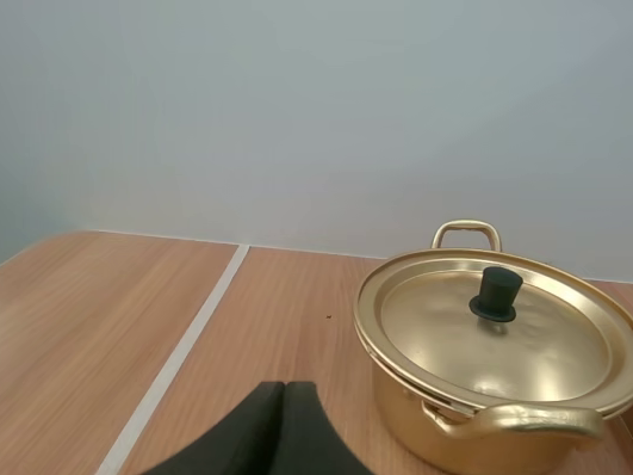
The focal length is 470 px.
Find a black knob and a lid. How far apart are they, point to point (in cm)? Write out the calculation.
Black knob: pixel (501, 283), depth ≈ 26.1 cm
Lid: pixel (485, 328), depth ≈ 26.3 cm
Offset in the image plane ≈ 2.7 cm
Depth offset = 26.3 - 26.1 = 0.2 cm
Total distance = √(offset in the image plane² + depth offset²) = √(2.7² + 0.2²) = 2.7 cm
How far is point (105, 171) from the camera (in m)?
0.480
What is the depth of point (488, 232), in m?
0.360
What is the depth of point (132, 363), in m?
0.332
